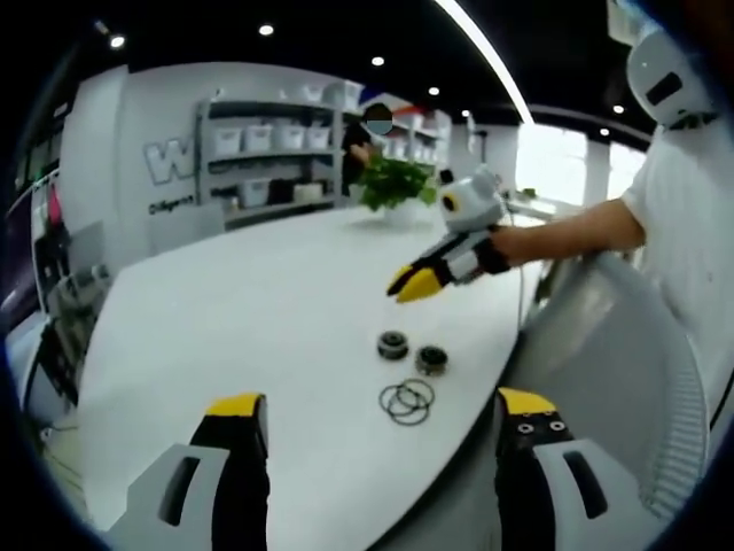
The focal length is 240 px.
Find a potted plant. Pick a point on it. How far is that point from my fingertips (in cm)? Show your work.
Where the fingertips would meet: at (381, 396), depth ≈ 11.6 cm
Potted plant: at (393, 184), depth ≈ 89.3 cm
Ahead = object depth − fingertip depth = 89.3 − 11.6 = 77.7 cm
Right of the fingertips ≈ 7.1 cm
Down from the fingertips ≈ -43.9 cm
Straight-line distance = √(ahead² + right² + down²) = √(77.7² + 7.1² + (-43.9)²) = 89.5 cm
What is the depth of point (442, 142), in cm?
405.7
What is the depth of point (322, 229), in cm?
98.2
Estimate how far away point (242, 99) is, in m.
1.450
